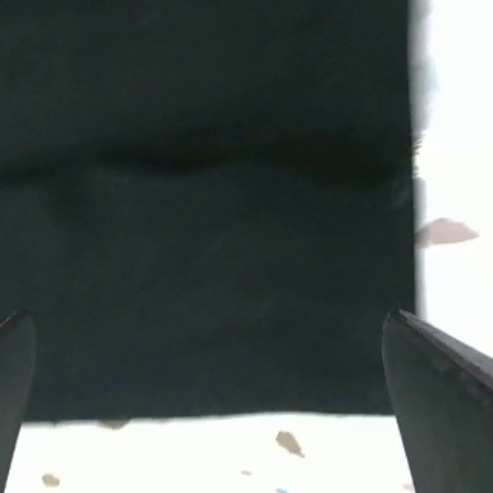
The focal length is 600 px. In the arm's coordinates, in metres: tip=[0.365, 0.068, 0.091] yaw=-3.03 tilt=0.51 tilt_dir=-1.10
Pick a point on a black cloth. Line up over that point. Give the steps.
Black cloth: at (100, 104)
Going straight down, the gripper lands at: (251, 215)
Gap right in the picture ≈ -0.054 m
Gap up in the picture ≈ 0.039 m
Picture right, in the arm's axes = (cos(yaw), sin(yaw)) = (cos(-3.03), sin(-3.03)) = (-0.994, -0.111)
Picture up, in the arm's axes = (-sin(yaw), cos(yaw)) = (0.111, -0.994)
Move = gap right * picture right + gap up * picture up = -0.054 * (-0.994, -0.111) + 0.039 * (0.111, -0.994) = (0.058, -0.033) m
New position = tip + move = (0.365, 0.068) + (0.058, -0.033) = (0.423, 0.035) m
Distance to move = sqrt(0.058^2 + (-0.033)^2) = 0.067 m
Lined up to begin with (within 0.02 m)? 0.067 >= 0.02, so no
